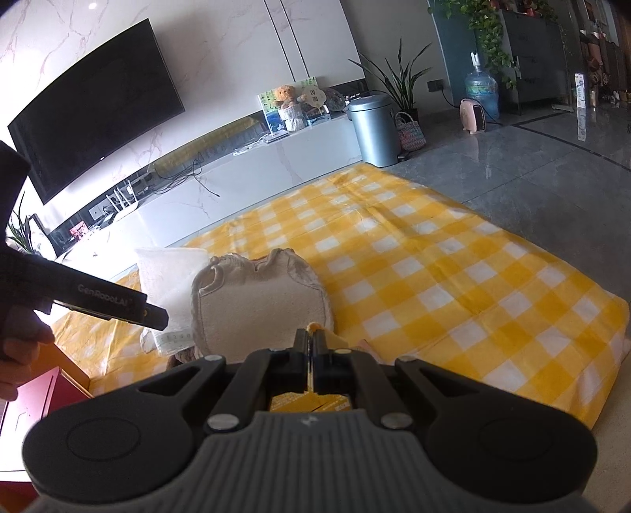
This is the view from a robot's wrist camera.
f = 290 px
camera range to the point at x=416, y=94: 182 cm
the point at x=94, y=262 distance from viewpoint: 152 cm
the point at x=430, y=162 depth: 143 cm
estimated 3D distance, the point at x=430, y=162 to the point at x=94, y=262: 209 cm
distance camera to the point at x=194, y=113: 151 cm
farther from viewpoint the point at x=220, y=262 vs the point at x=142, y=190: the point at x=142, y=190
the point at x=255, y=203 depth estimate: 167 cm
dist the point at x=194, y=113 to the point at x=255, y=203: 69 cm
